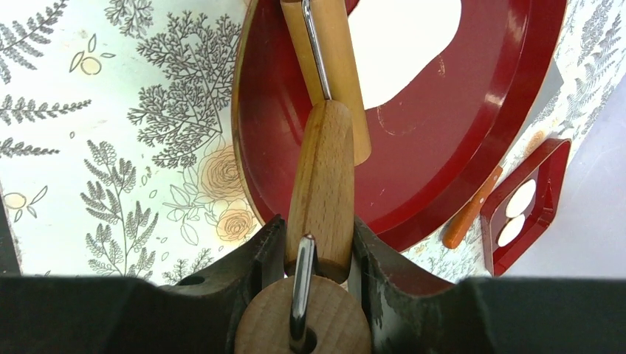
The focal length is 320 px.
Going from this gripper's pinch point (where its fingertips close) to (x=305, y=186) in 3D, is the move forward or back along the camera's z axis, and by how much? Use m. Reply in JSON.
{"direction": "back", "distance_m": 0.022}

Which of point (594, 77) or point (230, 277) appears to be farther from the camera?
point (594, 77)

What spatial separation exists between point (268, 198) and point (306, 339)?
0.492ft

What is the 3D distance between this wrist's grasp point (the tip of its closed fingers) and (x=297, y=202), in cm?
2.9

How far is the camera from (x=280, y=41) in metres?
0.173

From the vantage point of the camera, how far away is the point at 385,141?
10.21 inches

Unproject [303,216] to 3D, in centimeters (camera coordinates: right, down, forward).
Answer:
(-0.5, 1.3, 11.7)

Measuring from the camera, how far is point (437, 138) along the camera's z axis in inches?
11.64

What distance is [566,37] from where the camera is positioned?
0.338m

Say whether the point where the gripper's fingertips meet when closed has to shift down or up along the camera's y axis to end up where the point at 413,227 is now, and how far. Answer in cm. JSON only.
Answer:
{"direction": "down", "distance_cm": 2.9}

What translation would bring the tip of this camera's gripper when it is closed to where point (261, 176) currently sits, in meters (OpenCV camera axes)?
(-0.035, -0.021, 0.060)

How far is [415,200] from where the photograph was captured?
329 mm

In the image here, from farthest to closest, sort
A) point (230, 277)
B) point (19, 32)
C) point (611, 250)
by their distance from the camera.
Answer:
point (611, 250)
point (19, 32)
point (230, 277)

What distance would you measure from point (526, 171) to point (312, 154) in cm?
39.6

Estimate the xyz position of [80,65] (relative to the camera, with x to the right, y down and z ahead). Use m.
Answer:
(-0.102, -0.050, 0.137)

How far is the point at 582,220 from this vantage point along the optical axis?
1.786ft

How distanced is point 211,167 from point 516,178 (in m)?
0.402

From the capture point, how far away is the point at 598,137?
517 millimetres

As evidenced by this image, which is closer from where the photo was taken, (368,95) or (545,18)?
(368,95)

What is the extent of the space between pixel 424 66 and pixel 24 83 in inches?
9.25

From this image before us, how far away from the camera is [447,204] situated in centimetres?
33.3

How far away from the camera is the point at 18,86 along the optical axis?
0.129 m

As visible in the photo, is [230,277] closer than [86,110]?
Yes

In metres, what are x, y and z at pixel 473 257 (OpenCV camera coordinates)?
(0.252, 0.122, 0.508)

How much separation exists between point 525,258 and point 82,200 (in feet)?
2.358

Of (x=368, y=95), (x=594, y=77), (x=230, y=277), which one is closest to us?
(x=230, y=277)

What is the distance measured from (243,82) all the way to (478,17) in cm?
19.9
